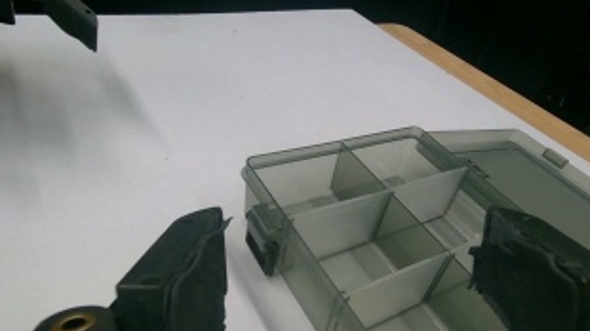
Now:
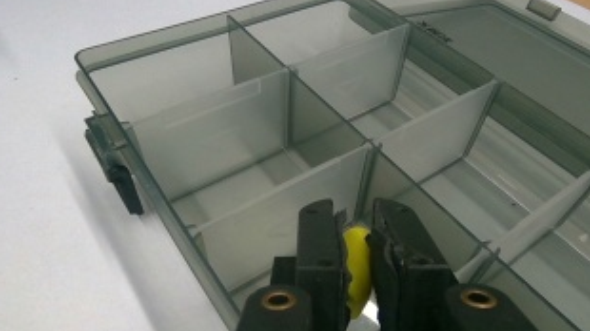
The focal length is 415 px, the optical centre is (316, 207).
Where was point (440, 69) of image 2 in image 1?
[486, 202]
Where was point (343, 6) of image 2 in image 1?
[413, 142]
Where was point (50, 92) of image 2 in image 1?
[192, 172]
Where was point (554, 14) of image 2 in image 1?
[563, 163]
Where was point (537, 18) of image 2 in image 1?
[550, 164]
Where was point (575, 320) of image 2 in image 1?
out of view
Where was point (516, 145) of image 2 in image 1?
hidden
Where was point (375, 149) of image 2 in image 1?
[451, 256]
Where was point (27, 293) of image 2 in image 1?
hidden
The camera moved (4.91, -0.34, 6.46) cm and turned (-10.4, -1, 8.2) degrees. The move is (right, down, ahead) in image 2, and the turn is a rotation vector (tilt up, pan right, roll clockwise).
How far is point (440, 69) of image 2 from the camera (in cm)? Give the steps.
Match in image 1: (486, 202)
Lens distortion: small
Corrected for the turn = (486, 202) rotated by (10.4, 1, -8.2) degrees = (491, 100)
Parallax in x = 491 - 440 = 51 px
Pixels from centre = 491 - 316 = 175 px
Depth = (focal length · move right - pixels from centre · move ahead) / parallax = (415 · 4.91 - 175 · 6.46) / 51 = (2037.65 - 1130.5) / 51 = 907.15 / 51 = 17.8 cm
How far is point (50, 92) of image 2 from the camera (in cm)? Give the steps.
Match in image 1: (192, 172)
Lens distortion: small
Corrected for the turn = (192, 172) rotated by (10.4, 1, -8.2) degrees = (187, 113)
Parallax in x = 187 - 50 = 137 px
Pixels from centre = 187 - 316 = -129 px
Depth = (focal length · move right - pixels from centre · move ahead) / parallax = (415 · 4.91 - (-129) · 6.46) / 137 = (2037.65 - (-833.34)) / 137 = 2870.99 / 137 = 21.0 cm
